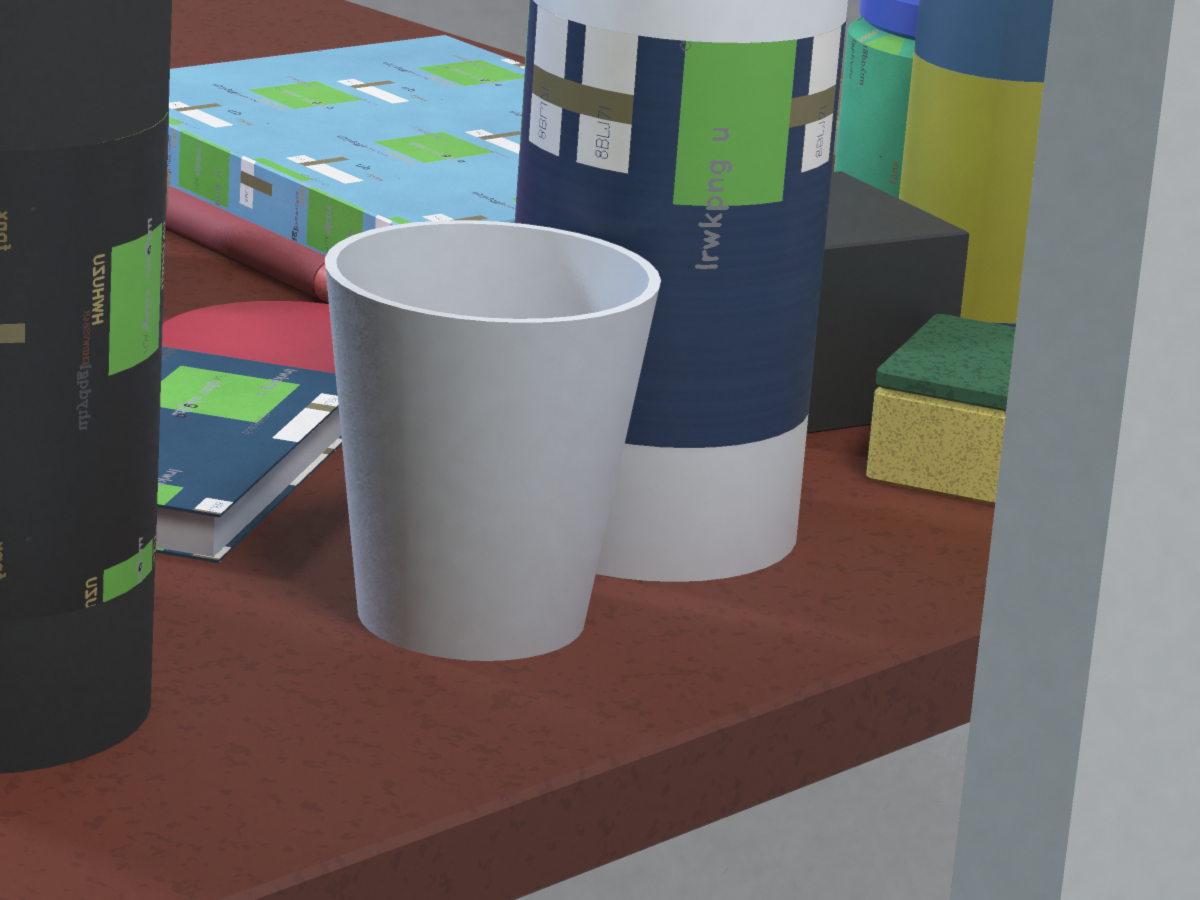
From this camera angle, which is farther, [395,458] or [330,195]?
[330,195]

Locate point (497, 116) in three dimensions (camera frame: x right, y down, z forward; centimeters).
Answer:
(-3.9, -12.5, 135.7)

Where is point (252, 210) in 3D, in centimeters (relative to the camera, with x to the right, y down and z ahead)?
(-12.3, -8.5, 128.1)

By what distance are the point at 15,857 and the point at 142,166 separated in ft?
0.532

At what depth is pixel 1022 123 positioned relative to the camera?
1185mm

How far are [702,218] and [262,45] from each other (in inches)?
24.28

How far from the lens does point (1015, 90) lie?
1.182 meters

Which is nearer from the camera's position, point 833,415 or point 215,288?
point 833,415

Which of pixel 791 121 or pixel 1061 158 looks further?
pixel 791 121

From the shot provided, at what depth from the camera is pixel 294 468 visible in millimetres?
1062

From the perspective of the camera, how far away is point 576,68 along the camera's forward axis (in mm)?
973

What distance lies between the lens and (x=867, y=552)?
1.044 metres

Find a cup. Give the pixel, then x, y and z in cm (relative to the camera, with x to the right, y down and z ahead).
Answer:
(482, 425), at (-3.0, -0.6, 91.8)

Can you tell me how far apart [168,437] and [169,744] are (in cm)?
18.0

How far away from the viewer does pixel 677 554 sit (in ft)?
3.312

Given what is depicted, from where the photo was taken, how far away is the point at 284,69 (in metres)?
1.400

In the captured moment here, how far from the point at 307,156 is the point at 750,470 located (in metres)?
0.332

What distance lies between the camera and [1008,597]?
1.719ft
